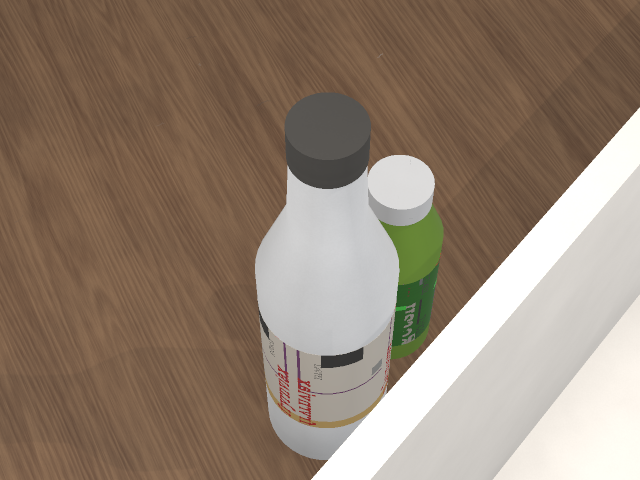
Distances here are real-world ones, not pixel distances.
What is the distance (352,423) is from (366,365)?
56mm

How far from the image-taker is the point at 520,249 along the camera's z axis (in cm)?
38.3

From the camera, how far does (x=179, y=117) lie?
695 mm

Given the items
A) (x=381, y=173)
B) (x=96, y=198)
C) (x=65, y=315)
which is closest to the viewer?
(x=381, y=173)

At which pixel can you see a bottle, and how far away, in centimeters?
(326,282), 44.5 centimeters

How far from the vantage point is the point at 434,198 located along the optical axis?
0.662 meters

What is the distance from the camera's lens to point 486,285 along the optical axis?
376 mm

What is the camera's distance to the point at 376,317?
1.534 ft

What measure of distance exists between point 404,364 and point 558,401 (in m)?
0.081

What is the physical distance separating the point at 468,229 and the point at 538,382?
6.37 inches

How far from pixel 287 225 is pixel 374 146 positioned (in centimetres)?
25.1

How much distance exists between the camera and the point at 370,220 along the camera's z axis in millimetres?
444

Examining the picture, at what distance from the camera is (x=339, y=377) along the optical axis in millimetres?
498

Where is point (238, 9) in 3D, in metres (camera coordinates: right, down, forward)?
(-0.053, -0.149, 0.744)

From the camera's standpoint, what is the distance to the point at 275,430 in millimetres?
582

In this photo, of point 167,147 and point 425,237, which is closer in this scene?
point 425,237

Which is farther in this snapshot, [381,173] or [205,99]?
[205,99]

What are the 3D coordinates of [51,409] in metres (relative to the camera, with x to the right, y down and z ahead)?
(-0.138, 0.087, 0.591)
